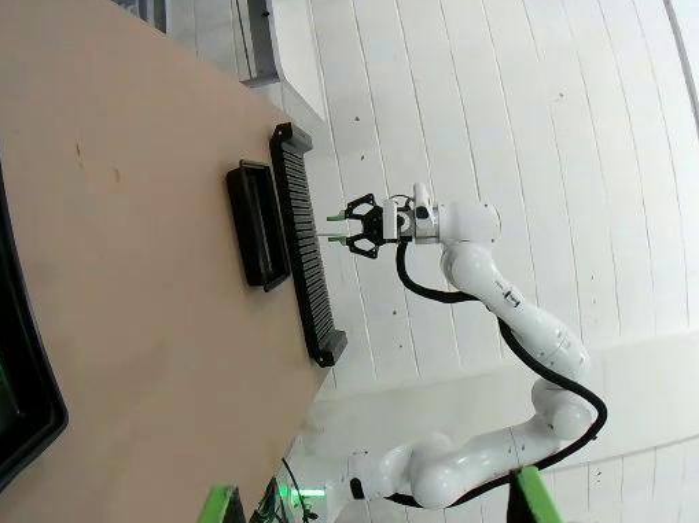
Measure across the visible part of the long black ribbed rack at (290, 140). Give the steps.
Physical size ≈ 47.8 cm
Edge pixels: (286, 124), (329, 365)
Apparent size = sqrt((329 - 286)^2 + (365 - 124)^2) = 245 px
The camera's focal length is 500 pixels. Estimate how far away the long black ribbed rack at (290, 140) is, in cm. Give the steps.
Depth = focal length * physical size / apparent size = 500 * 47.8 / 245 = 97.6 cm
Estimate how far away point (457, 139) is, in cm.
201.4
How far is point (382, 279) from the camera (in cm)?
214.2
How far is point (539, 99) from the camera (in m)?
1.940
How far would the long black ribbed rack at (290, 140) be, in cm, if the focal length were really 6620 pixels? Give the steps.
Depth = focal length * physical size / apparent size = 6620 * 47.8 / 245 = 1291.6 cm
